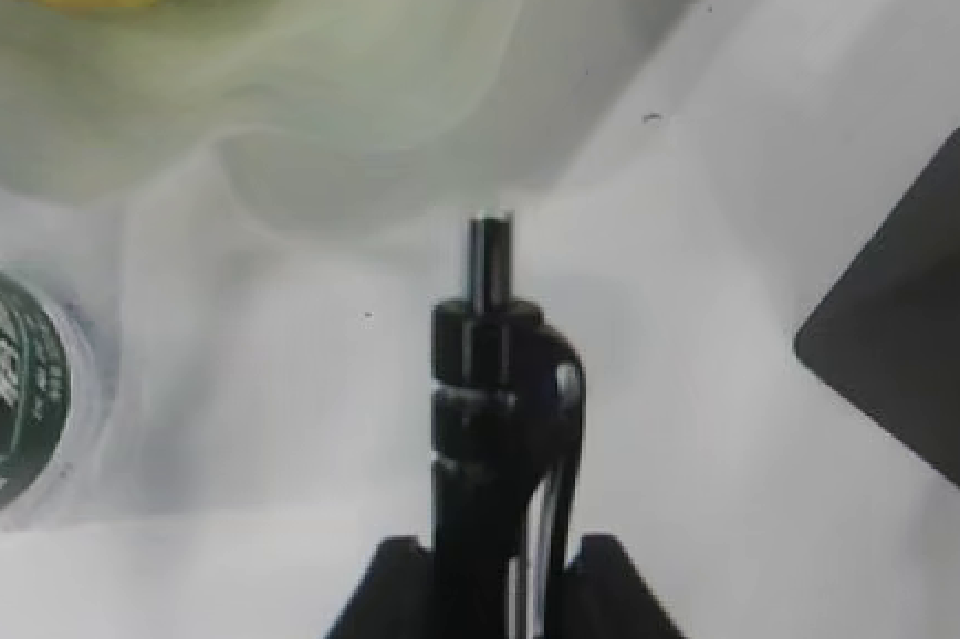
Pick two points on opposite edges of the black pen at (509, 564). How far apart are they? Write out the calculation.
Real size ≈ 1.3 cm
Endpoints: (432, 562), (567, 566)
Size in the image = sqrt((567 - 432)^2 + (566 - 562)^2) = 135 px
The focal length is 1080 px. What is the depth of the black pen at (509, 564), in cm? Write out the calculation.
Distance from the camera = focal length * real size / size in the image = 1080 * 1.3 / 135 = 10.4 cm
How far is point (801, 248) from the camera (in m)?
0.27
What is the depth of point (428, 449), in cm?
26.0
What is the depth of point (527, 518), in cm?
10.9
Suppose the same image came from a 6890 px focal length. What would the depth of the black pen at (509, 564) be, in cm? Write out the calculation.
Distance from the camera = focal length * real size / size in the image = 6890 * 1.3 / 135 = 66.3 cm
